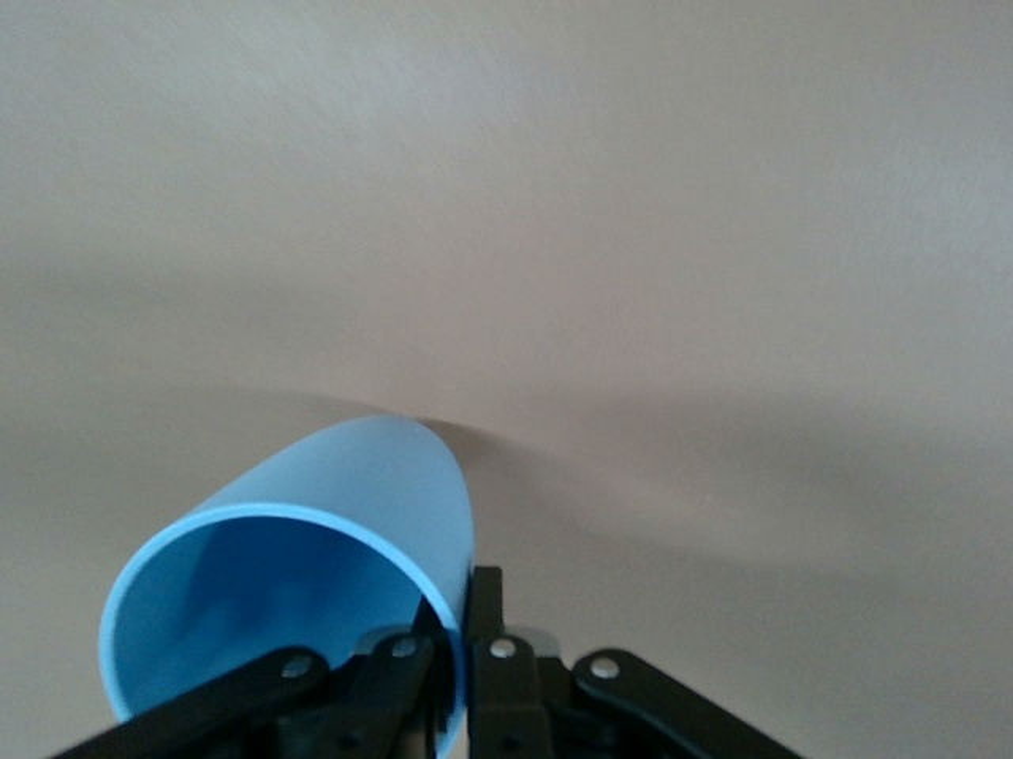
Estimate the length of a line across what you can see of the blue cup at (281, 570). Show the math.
Physical size ~ 6.9 cm
Edge pixels: (137, 554), (465, 591)
Size in the image = sqrt((465 - 137)**2 + (591 - 554)**2) = 330 px
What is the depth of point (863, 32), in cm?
20.0
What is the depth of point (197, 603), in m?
0.156
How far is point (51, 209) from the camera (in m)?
0.240
